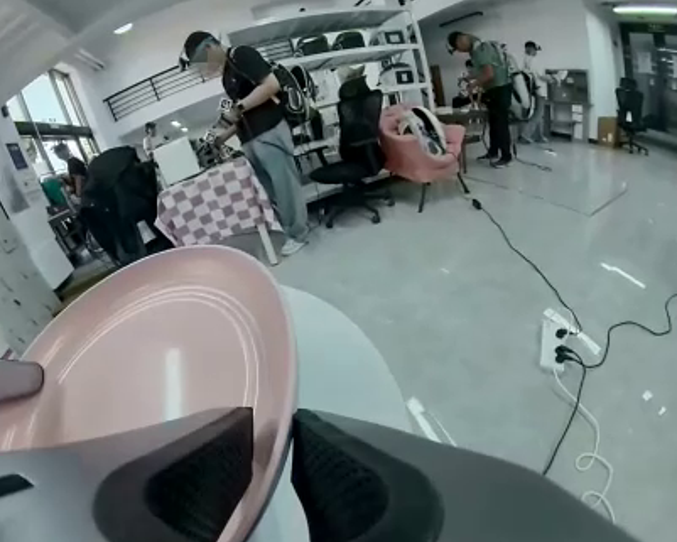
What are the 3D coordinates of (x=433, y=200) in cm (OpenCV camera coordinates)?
(82.8, -60.7, 221.5)

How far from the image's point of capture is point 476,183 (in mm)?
2400

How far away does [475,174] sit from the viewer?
8.572 ft

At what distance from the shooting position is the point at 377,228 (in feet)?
6.35

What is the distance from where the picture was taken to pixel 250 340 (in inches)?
5.04

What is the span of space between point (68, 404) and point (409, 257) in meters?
1.57

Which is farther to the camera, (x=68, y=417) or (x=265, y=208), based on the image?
(x=265, y=208)

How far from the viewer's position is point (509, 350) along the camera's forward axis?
900 mm

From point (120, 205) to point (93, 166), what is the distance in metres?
0.31

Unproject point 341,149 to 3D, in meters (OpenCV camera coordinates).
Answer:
(0.060, -1.083, 2.213)

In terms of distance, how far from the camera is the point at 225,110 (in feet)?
4.22

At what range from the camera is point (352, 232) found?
1.97 m

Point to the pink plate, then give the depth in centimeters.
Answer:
(152, 352), 13.0 centimeters

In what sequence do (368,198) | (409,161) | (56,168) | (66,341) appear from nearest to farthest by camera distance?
1. (66,341)
2. (409,161)
3. (368,198)
4. (56,168)

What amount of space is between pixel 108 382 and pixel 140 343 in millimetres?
35

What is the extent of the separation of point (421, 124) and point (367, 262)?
4.004 feet

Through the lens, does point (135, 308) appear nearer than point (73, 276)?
Yes

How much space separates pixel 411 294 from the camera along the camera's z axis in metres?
1.27
